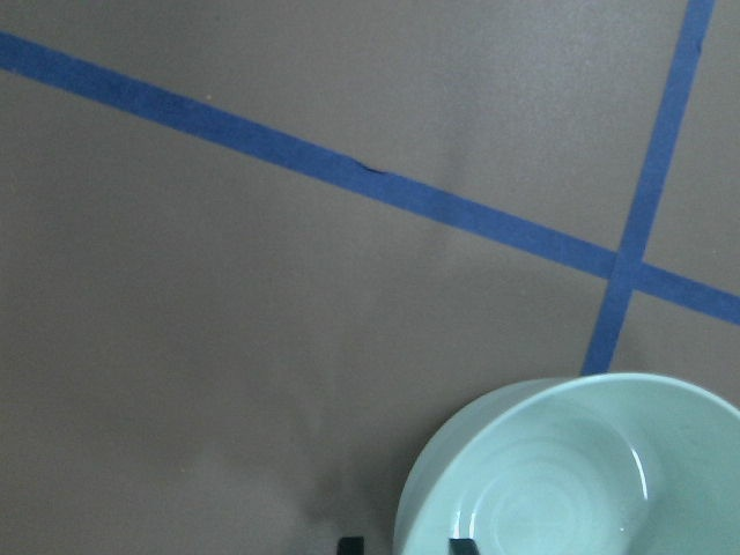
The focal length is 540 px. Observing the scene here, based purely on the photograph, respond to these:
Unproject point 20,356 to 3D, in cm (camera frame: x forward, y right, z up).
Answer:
(15.4, -10.1, -2.2)

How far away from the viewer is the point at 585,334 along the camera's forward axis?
18.2cm

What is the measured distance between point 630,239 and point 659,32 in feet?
0.234

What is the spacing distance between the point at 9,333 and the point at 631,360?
19.7cm

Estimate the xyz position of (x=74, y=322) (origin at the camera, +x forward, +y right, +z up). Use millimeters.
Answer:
(156, -86, -12)

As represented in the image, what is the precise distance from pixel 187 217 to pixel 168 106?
0.108 feet

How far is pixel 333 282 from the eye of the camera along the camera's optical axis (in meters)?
0.168

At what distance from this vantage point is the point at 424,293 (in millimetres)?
173

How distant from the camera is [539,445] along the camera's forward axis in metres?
0.176

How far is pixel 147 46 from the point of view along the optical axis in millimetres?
156

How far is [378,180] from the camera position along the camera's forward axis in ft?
0.554

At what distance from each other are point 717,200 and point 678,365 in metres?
0.060

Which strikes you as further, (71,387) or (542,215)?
(542,215)

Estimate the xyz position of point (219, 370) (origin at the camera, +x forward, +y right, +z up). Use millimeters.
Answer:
(163, -46, -28)

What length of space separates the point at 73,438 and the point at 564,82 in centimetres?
19.0

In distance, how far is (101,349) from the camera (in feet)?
0.517

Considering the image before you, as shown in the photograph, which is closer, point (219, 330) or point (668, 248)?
point (219, 330)

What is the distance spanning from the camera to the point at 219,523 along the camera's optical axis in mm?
165

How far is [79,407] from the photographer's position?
0.516 feet

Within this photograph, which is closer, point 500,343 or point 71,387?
point 71,387

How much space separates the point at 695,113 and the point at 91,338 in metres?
0.210
